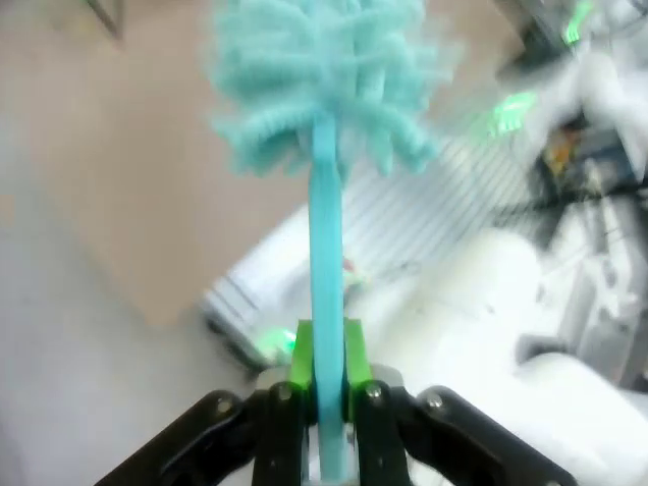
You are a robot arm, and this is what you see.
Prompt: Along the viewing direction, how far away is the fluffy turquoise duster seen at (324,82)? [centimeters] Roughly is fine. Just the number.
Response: 11

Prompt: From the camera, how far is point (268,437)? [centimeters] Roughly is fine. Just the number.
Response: 8

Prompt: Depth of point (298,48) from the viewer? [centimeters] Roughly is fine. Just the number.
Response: 11

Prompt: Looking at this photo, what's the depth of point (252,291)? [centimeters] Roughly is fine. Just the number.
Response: 59

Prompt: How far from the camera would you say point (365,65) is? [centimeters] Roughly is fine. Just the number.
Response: 11

